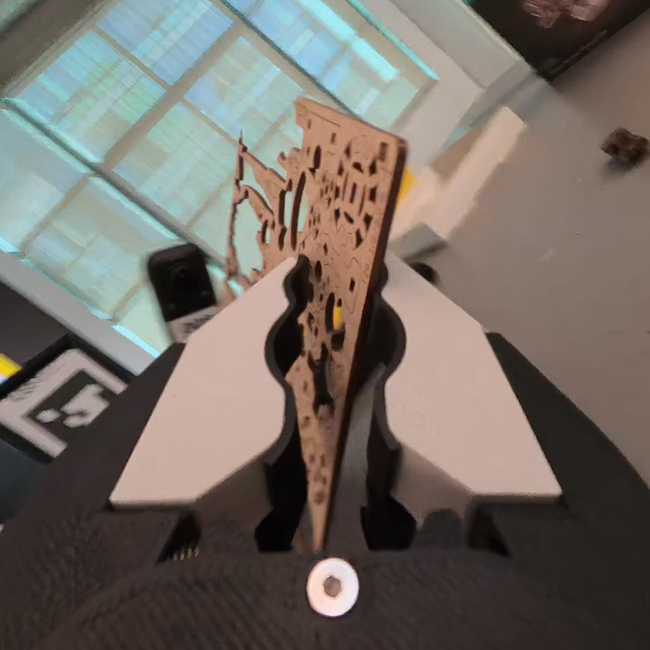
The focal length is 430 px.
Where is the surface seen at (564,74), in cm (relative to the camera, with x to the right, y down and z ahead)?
(26.8, -28.2, 44.8)

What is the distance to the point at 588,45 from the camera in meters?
0.414

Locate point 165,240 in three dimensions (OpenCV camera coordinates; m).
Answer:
(-1.086, -0.601, 2.959)

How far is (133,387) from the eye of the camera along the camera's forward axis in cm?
8.5

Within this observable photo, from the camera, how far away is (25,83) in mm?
2744

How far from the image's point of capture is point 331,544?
256 mm

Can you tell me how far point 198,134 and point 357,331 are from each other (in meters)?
3.307

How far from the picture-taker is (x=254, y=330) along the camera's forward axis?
9.8 cm

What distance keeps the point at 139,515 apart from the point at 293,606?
0.088ft

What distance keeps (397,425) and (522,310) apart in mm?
189

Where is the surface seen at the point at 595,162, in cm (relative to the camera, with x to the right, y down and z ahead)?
(17.8, -10.8, 26.8)

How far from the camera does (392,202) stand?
0.095 metres

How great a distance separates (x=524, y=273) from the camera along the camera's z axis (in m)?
0.258

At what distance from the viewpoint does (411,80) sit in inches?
130.00

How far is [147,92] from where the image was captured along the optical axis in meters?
2.909

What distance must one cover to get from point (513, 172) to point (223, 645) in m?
0.426
